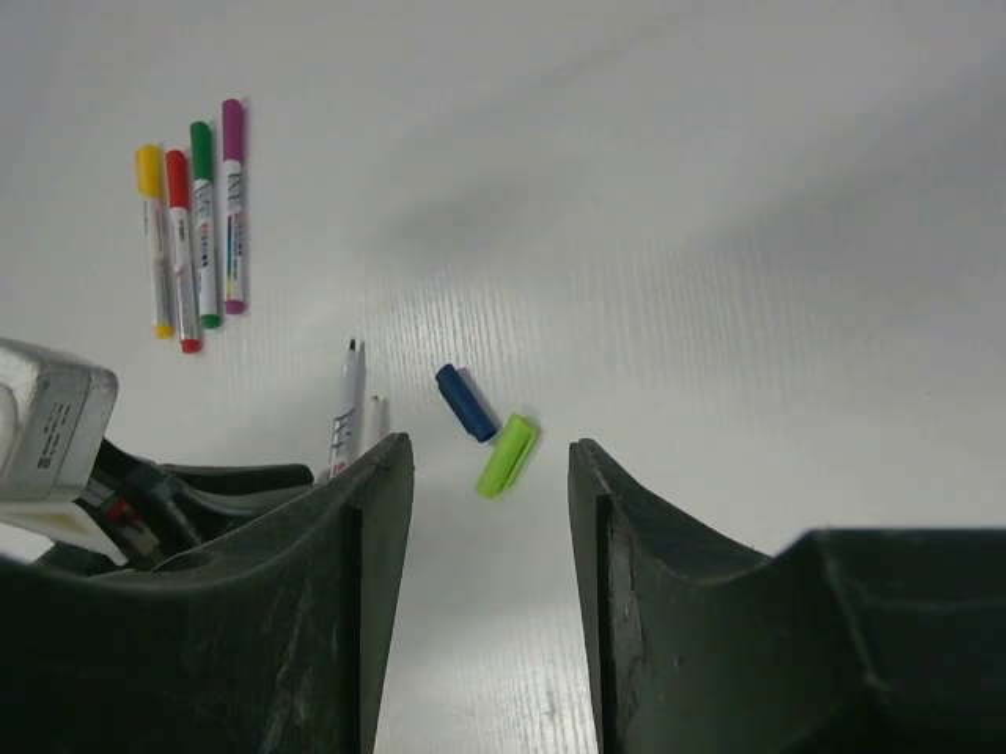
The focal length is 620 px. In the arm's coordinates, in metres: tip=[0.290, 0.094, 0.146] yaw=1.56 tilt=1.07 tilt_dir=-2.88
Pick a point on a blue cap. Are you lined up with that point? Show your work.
Blue cap: at (456, 391)
Where the gripper would land if lowered vertically: (645, 446)
Error right in the picture ≈ -0.089 m
Error up in the picture ≈ 0.027 m
Picture right, in the arm's axes = (cos(yaw), sin(yaw)) = (cos(1.56), sin(1.56)) = (0.011, 1.000)
Picture up, in the arm's axes = (-sin(yaw), cos(yaw)) = (-1.000, 0.011)
Move = error right × picture right + error up × picture up = -0.089 × (0.011, 1.000) + 0.027 × (-1.000, 0.011) = (-0.028, -0.089) m
Goal = tip + move = (0.290, 0.094) + (-0.028, -0.089) = (0.262, 0.005) m
Length of the move = √((-0.028)² + (-0.089)²) = 0.093 m
Lined up (within 0.02 m)? 0.093 ≥ 0.02, so no
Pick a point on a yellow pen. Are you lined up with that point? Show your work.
Yellow pen: at (148, 156)
Where the gripper would land if lowered vertically: (645, 446)
Error right in the picture ≈ -0.339 m
Error up in the picture ≈ 0.201 m
Picture right, in the arm's axes = (cos(yaw), sin(yaw)) = (cos(1.56), sin(1.56)) = (0.011, 1.000)
Picture up, in the arm's axes = (-sin(yaw), cos(yaw)) = (-1.000, 0.011)
Move = error right × picture right + error up × picture up = -0.339 × (0.011, 1.000) + 0.201 × (-1.000, 0.011) = (-0.205, -0.337) m
Goal = tip + move = (0.290, 0.094) + (-0.205, -0.337) = (0.085, -0.243) m
Length of the move = √((-0.205)² + (-0.337)²) = 0.394 m
Lined up (within 0.02 m)? 0.394 ≥ 0.02, so no
